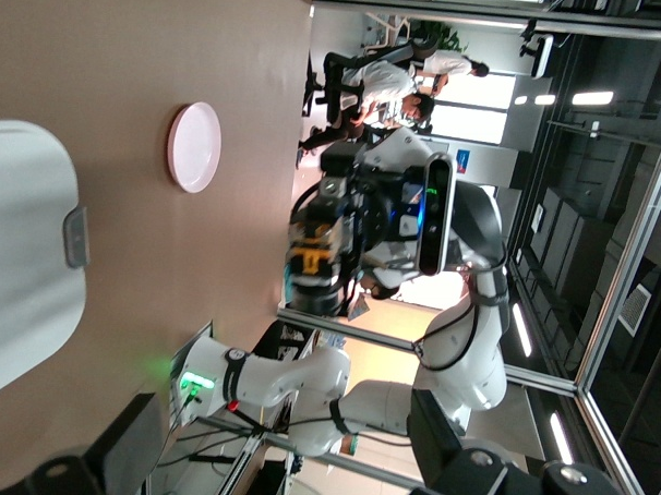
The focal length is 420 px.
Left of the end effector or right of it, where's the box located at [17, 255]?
Left
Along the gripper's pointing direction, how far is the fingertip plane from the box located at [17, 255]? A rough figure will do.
21 centimetres
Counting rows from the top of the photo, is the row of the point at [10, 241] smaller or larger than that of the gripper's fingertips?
Smaller
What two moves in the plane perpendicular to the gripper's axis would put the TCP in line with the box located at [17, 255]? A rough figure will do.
Left 25 centimetres, then up 3 centimetres
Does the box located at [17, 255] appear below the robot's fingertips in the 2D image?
No
